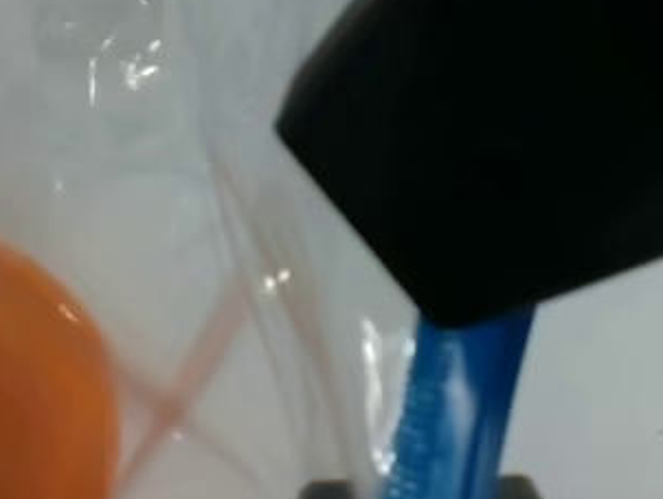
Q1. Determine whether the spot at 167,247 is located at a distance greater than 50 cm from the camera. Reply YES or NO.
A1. NO

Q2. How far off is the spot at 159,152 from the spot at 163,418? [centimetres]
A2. 6.7 cm

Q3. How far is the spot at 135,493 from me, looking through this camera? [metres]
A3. 0.284 m

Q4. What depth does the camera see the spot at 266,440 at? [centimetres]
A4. 28.6 cm

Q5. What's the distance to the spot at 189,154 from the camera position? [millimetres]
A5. 319 mm

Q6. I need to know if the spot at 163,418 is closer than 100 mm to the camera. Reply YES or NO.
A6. NO

